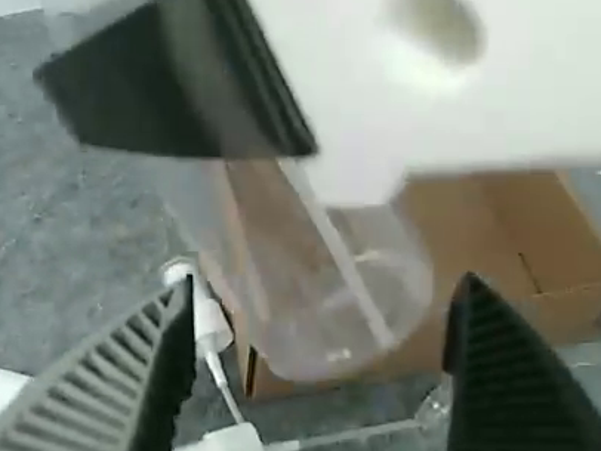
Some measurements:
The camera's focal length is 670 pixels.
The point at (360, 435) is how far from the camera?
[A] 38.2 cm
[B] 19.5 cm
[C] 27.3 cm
[C] 27.3 cm
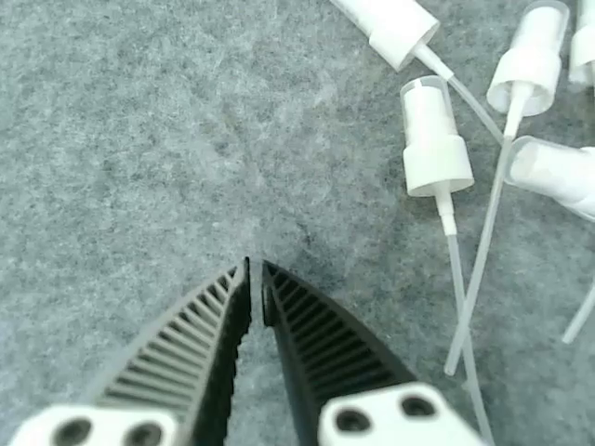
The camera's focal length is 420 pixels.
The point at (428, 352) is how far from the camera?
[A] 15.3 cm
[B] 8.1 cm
[A] 15.3 cm
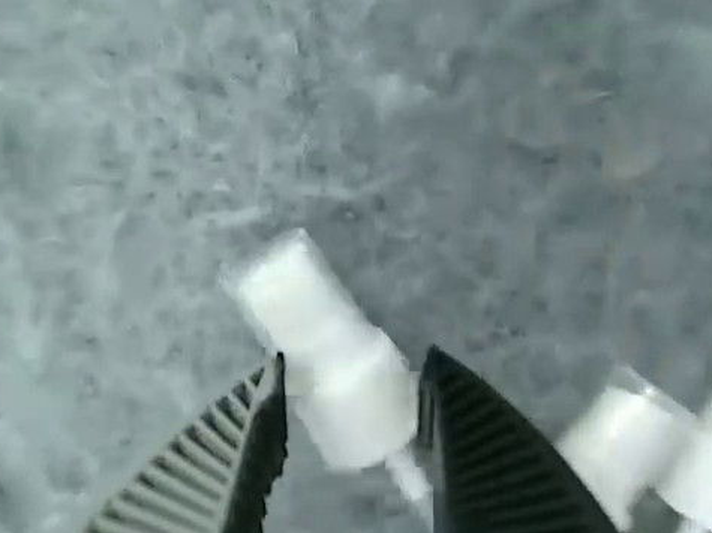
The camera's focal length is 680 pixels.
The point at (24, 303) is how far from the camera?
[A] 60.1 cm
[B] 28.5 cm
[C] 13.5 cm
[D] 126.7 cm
[C] 13.5 cm
